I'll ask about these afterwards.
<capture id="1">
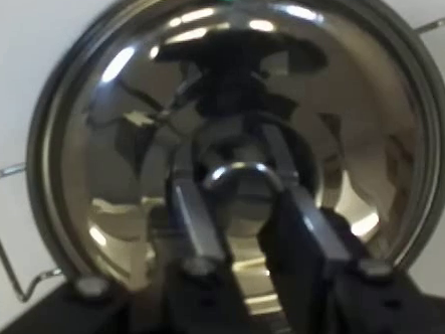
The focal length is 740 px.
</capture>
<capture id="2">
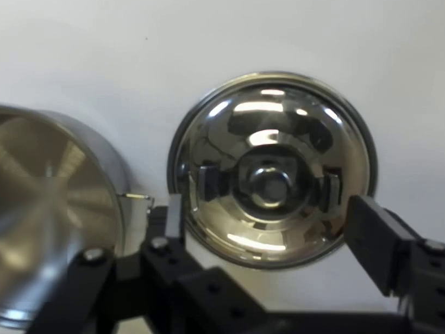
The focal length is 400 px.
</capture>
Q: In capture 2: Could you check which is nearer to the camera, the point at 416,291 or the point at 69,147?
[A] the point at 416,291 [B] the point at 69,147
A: [A] the point at 416,291
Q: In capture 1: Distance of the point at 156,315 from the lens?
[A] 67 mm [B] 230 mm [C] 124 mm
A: [C] 124 mm
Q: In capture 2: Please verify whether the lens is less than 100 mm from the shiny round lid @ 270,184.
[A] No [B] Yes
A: [A] No
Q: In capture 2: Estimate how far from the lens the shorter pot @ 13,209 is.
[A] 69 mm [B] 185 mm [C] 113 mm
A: [B] 185 mm
